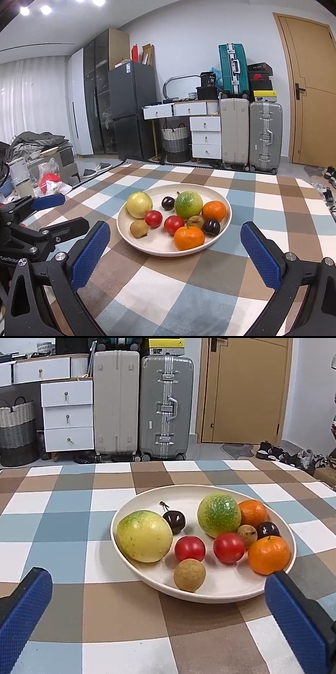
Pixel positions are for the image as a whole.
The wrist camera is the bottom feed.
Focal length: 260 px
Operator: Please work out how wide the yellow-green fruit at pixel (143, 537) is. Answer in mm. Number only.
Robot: 49
